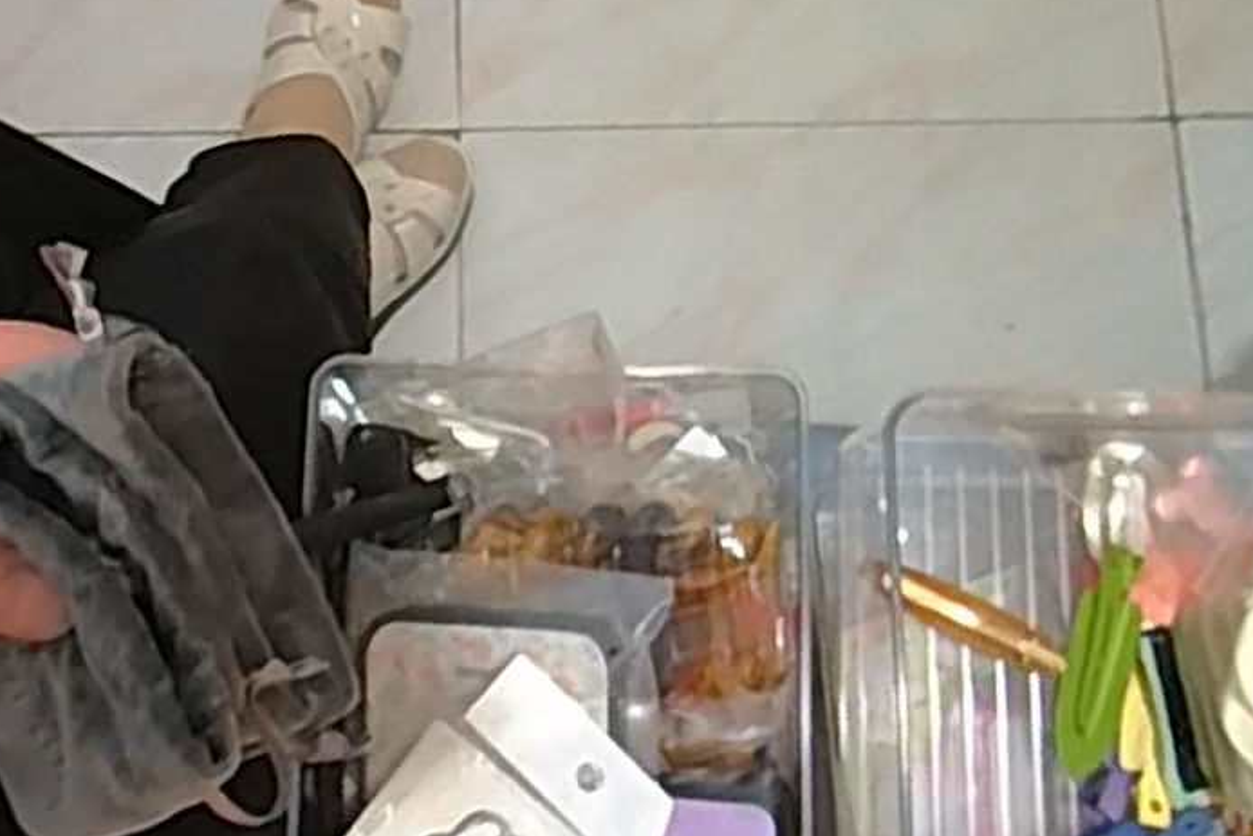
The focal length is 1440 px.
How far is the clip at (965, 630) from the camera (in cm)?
42.6
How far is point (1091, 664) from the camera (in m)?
0.411
